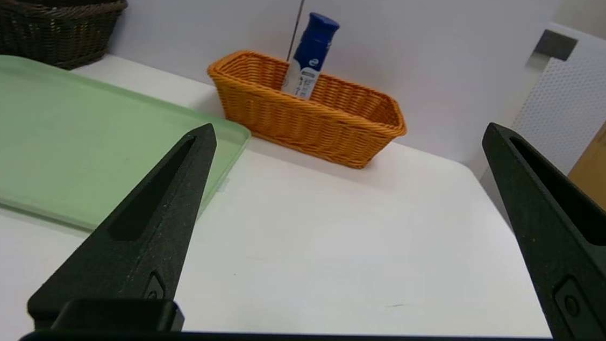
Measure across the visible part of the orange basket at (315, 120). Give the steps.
Actual size ≈ 25.9 cm
Edges: (212, 80), (394, 139)
Size in the image = sqrt((394 - 212)^2 + (139 - 80)^2) = 191 px
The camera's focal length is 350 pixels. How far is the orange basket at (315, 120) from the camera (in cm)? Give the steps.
Distance from the camera = focal length * actual size / size in the image = 350 * 25.9 / 191 = 47.5 cm
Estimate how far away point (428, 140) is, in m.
0.70
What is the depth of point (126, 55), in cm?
66.0
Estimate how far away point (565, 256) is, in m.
0.08
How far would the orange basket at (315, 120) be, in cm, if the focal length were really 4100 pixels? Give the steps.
Distance from the camera = focal length * actual size / size in the image = 4100 * 25.9 / 191 = 556.0 cm
